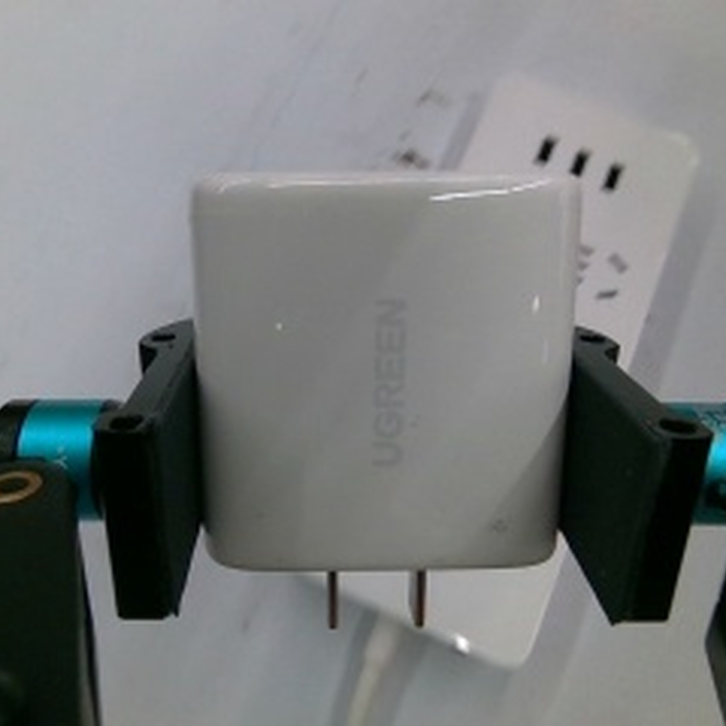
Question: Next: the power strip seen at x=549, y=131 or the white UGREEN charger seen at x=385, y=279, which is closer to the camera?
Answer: I'd say the white UGREEN charger.

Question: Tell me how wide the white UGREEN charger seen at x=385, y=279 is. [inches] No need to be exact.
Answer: Something like 2 in.

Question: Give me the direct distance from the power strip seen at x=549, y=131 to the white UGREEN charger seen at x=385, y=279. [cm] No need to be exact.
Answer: ~21 cm

